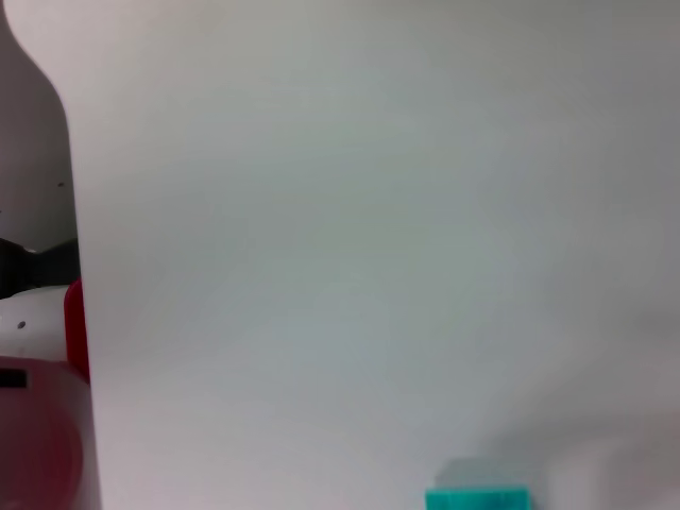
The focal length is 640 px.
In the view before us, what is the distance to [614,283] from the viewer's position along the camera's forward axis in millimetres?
225

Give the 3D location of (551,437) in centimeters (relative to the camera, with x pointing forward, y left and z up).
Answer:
(21.9, -6.9, -6.1)

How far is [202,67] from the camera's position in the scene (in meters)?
0.26

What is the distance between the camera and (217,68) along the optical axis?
25.7cm

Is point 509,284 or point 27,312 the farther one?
point 27,312

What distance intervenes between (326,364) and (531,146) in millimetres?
109

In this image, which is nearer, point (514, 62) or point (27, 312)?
point (514, 62)

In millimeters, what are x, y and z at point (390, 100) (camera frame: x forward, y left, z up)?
(243, -17, 60)

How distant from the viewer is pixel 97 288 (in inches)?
9.75

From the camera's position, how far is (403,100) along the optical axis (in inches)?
9.56

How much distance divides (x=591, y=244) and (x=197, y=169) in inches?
5.85

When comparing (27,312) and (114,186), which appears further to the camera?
(27,312)

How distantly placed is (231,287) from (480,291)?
0.09 metres

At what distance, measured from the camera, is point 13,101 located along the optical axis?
2.314 feet

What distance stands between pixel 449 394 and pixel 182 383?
0.324 ft

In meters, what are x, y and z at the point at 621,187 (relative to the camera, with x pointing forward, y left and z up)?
(0.228, -0.096, 0.025)

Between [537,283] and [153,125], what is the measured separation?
6.24 inches

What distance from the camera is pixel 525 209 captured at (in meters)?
0.23

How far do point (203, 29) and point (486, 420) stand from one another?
186 millimetres

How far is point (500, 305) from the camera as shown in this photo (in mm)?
229

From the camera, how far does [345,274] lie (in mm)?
239
